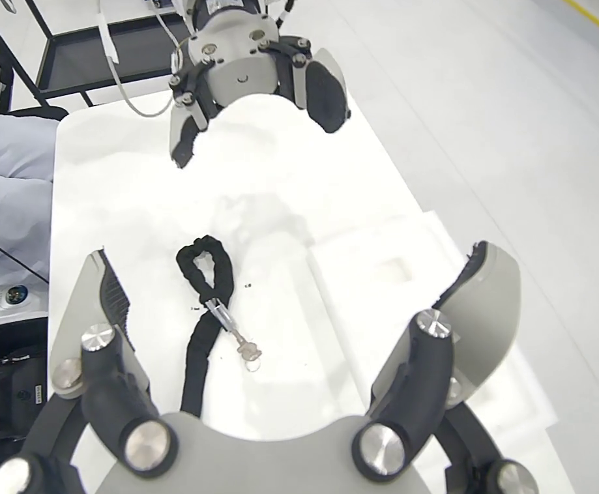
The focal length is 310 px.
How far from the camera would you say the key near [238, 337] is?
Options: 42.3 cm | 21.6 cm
42.3 cm
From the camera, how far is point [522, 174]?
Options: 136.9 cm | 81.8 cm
136.9 cm
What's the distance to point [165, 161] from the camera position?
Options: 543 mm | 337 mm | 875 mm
543 mm
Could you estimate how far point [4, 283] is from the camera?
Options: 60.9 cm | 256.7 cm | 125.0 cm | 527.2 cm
60.9 cm
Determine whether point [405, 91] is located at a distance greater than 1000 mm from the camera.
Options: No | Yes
Yes
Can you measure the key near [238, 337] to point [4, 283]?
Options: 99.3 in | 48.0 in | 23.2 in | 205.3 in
23.2 in
